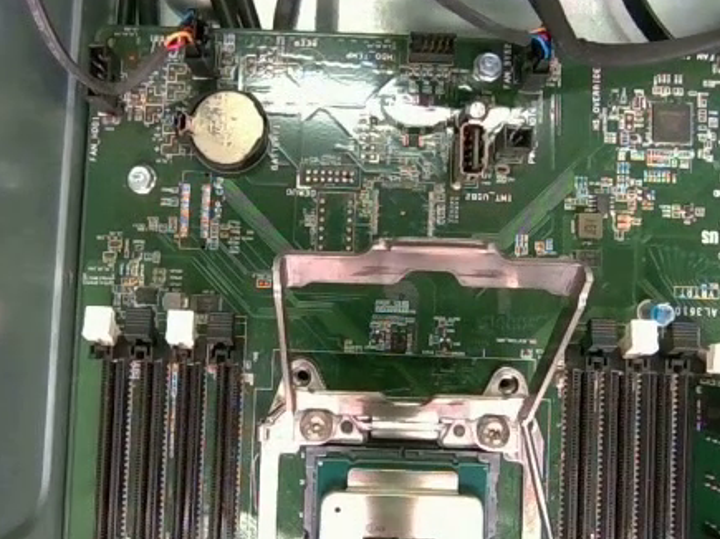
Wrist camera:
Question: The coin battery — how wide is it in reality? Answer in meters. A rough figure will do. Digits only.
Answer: 0.02

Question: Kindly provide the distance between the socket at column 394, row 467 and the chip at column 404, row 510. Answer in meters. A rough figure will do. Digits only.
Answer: 0.01

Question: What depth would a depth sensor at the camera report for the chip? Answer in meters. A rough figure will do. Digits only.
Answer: 0.17

